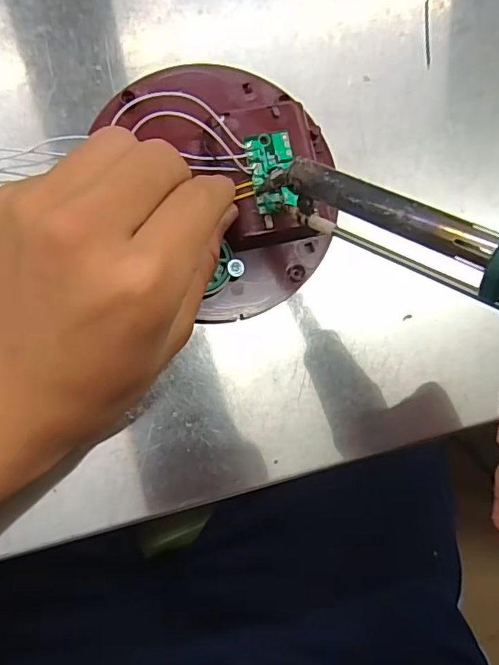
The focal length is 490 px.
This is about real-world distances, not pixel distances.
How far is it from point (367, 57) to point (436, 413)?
193 millimetres

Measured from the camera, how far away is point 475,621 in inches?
22.21

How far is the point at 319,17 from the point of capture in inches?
10.45

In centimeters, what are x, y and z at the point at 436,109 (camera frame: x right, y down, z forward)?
(9.8, -11.7, 27.2)

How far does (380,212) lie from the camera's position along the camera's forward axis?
17.5 centimetres

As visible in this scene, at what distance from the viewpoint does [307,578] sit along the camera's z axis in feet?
1.081

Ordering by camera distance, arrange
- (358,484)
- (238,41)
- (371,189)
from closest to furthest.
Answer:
1. (371,189)
2. (238,41)
3. (358,484)

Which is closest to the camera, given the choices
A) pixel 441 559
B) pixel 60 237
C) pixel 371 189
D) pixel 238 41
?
pixel 60 237

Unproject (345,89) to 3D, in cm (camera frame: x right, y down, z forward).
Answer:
(4.9, -12.4, 26.3)

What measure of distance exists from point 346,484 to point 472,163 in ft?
0.691

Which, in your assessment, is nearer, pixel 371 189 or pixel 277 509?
pixel 371 189

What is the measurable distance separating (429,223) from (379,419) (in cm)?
16.5

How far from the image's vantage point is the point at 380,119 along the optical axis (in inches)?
10.43

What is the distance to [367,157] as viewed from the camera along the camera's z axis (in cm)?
26.0

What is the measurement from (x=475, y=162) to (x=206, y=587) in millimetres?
311

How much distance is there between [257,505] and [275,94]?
26.2cm

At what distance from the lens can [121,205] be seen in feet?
0.504

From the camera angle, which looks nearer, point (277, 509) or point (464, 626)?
point (277, 509)

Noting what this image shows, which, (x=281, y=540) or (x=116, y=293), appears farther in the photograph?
(x=281, y=540)

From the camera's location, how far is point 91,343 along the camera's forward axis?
0.152 meters

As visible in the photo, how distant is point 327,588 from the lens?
0.327 meters

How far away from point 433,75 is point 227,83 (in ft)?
0.368

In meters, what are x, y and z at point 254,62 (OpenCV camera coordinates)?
(0.002, -0.133, 0.253)
